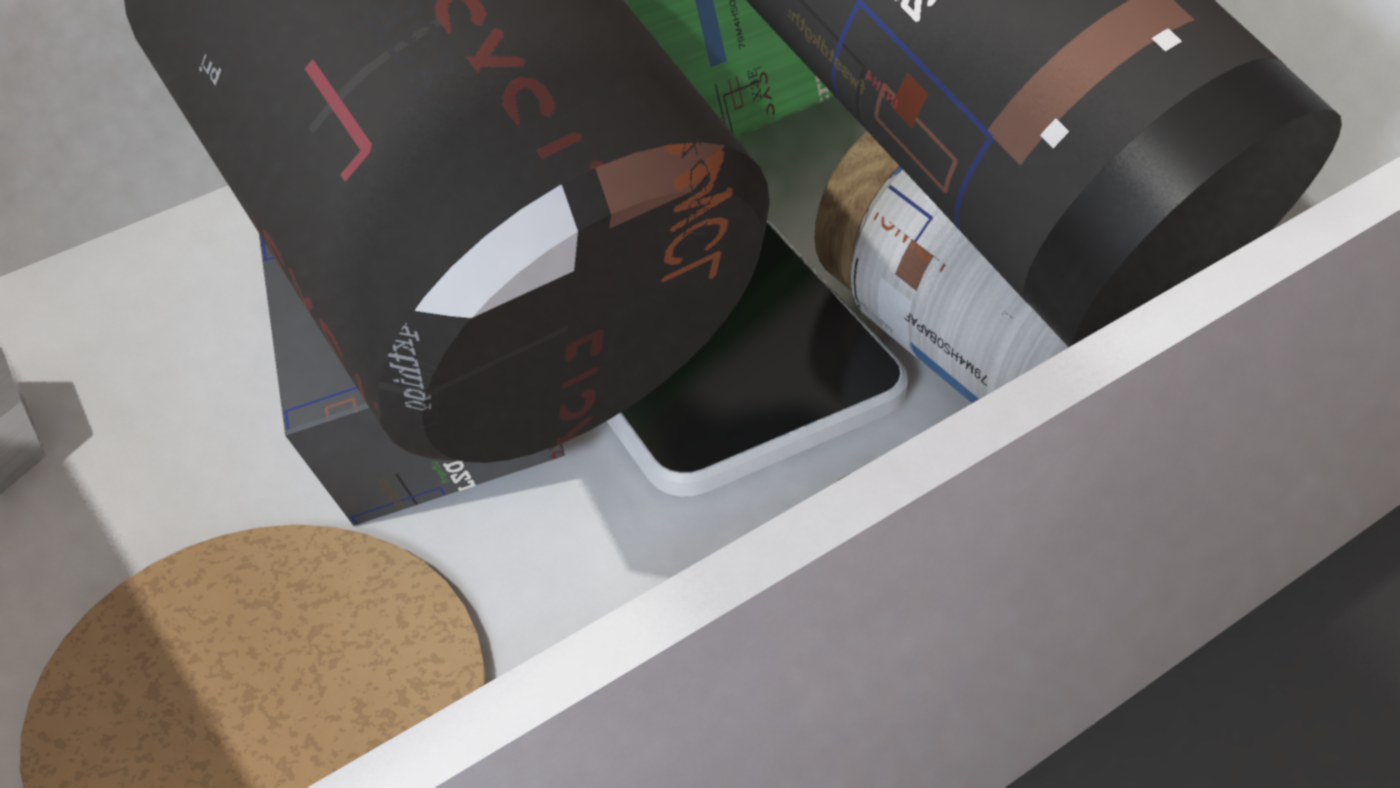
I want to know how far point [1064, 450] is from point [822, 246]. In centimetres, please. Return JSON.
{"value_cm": 16.8}

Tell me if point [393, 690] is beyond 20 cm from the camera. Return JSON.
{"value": true}

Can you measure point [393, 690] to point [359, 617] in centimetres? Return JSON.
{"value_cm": 2.3}

